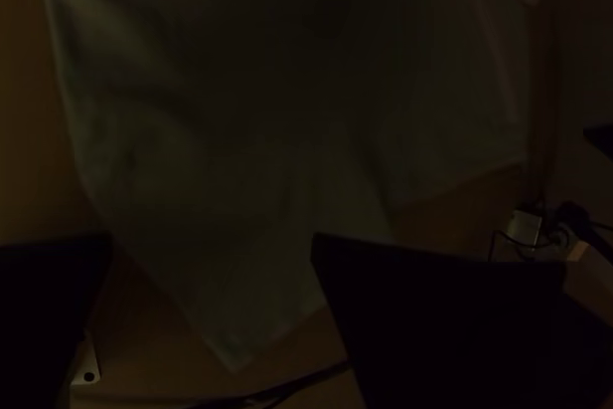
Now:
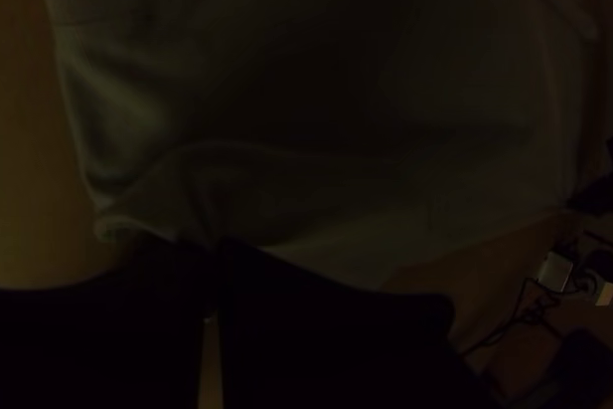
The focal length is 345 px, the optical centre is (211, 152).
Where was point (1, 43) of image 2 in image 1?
out of view
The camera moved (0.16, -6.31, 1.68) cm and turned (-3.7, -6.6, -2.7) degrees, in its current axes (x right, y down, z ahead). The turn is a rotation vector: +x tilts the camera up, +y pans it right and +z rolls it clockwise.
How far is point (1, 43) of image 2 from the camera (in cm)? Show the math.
Same point in image 1: out of view, so can't triangulate
Estimated depth ≈ 13.8 cm
